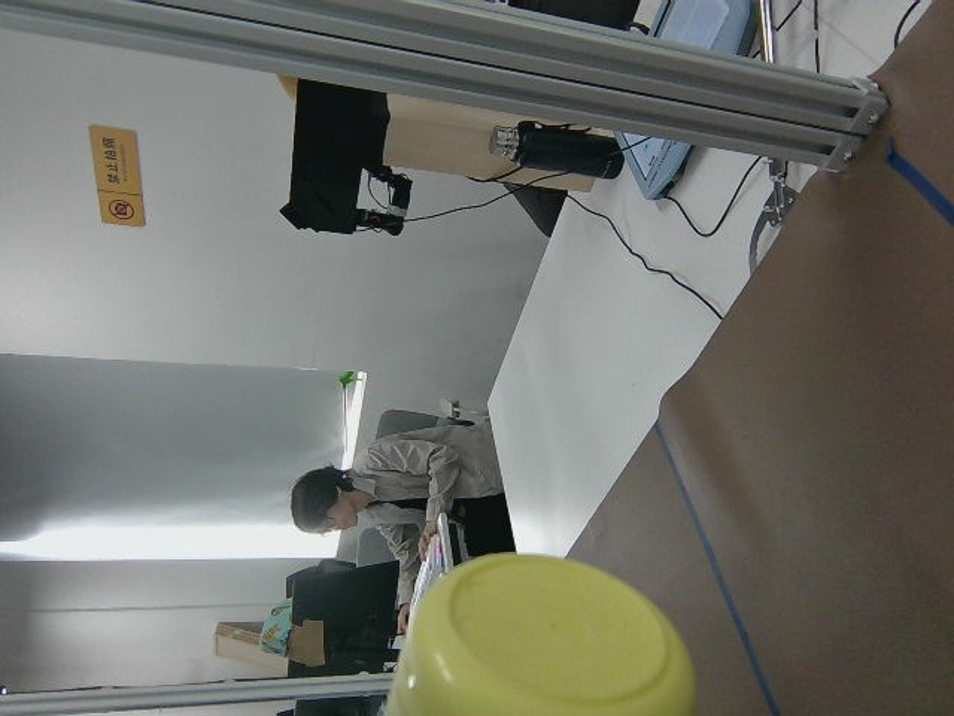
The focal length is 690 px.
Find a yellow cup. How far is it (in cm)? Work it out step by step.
Location: (515, 634)
Edges: (409, 635), (677, 635)
Apparent span = 677 - 409 = 268 px
Real span ≈ 5.8 cm
Depth = focal length · real span / apparent span = 690 · 5.8 / 268 = 14.9 cm
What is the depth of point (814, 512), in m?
0.581
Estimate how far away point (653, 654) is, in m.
0.141
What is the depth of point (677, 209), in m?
1.009
